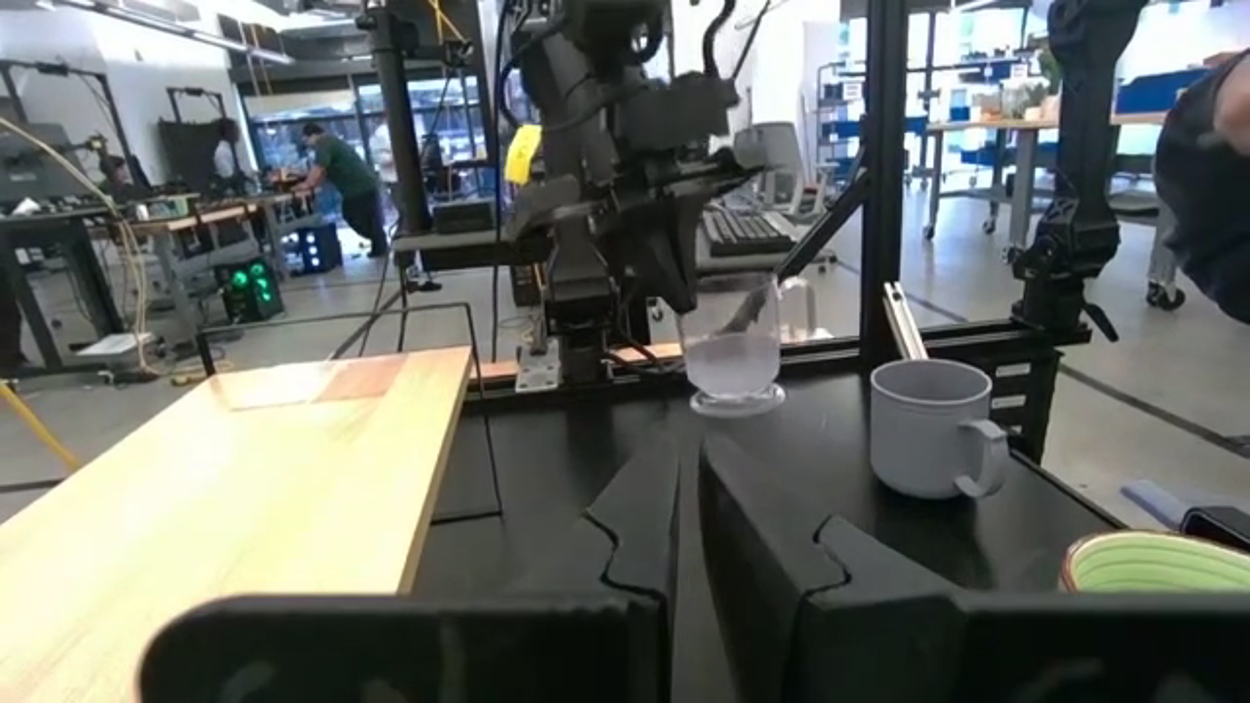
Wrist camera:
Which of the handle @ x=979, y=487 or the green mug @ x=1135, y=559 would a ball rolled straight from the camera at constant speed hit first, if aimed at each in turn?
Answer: the green mug
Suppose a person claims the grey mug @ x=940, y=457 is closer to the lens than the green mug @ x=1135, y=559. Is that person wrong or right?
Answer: wrong
